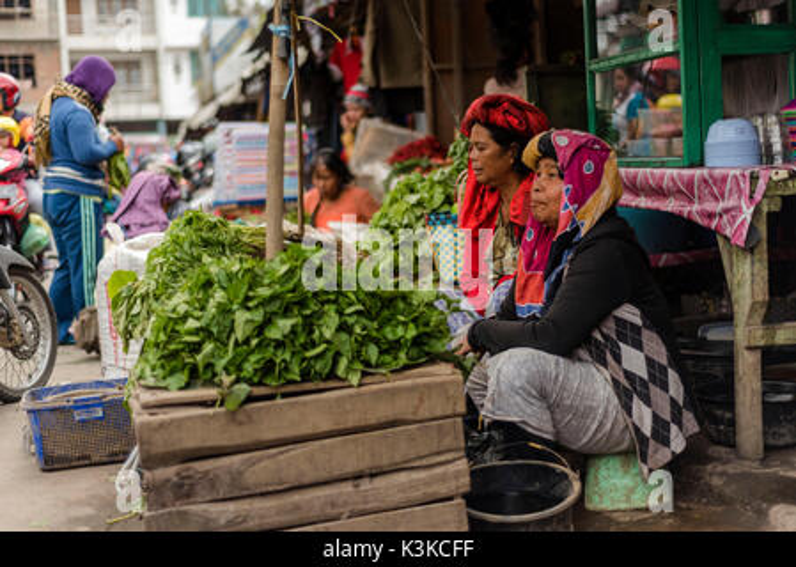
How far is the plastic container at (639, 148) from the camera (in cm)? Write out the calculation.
Endpoints: (627, 147), (652, 147)
Actual span ≈ 11.8 cm
Span in the image = 652 - 627 = 25 px
Focal length ≈ 910 px
Depth = focal length × actual span / span in the image = 910 × 11.8 / 25 = 429.5 cm
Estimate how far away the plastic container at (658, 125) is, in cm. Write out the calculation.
Endpoints: (638, 123), (682, 123)
Actual span ≈ 20.5 cm
Span in the image = 682 - 638 = 44 px
Depth = focal length × actual span / span in the image = 910 × 20.5 / 44 = 424.0 cm
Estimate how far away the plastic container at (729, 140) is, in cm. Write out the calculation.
Endpoints: (704, 143), (760, 143)
Actual span ≈ 22.5 cm
Span in the image = 760 - 704 = 56 px
Depth = focal length × actual span / span in the image = 910 × 22.5 / 56 = 365.6 cm
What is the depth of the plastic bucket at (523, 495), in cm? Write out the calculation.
Endpoints: (466, 495), (581, 495)
Actual span ≈ 36.8 cm
Span in the image = 581 - 466 = 115 px
Depth = focal length × actual span / span in the image = 910 × 36.8 / 115 = 291.2 cm
